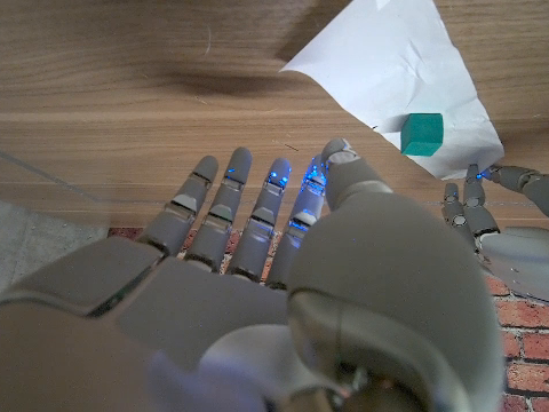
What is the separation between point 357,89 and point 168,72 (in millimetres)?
150

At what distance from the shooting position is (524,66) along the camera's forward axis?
193 millimetres

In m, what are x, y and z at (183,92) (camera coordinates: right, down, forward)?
(-0.078, -0.089, 0.216)

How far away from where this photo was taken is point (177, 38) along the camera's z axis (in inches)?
6.68

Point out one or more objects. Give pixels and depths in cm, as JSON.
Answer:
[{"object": "paper", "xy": [395, 69], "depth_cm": 19.3}, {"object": "block", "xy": [420, 132], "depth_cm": 23.5}]

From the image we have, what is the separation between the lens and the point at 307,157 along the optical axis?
32.0 centimetres

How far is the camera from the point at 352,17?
6.24 inches

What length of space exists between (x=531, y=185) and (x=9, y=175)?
69.2 centimetres

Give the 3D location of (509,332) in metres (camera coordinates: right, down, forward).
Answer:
(0.600, 0.301, 0.673)

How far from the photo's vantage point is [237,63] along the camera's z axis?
0.618ft

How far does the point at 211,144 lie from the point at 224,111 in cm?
6.3

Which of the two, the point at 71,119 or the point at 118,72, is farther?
the point at 71,119

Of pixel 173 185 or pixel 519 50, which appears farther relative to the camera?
pixel 173 185

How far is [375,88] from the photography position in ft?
0.692

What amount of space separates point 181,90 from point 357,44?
14.0 cm

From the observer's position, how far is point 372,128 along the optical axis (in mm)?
261

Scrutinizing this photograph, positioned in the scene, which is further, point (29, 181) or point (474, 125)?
point (29, 181)

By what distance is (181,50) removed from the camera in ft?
0.587
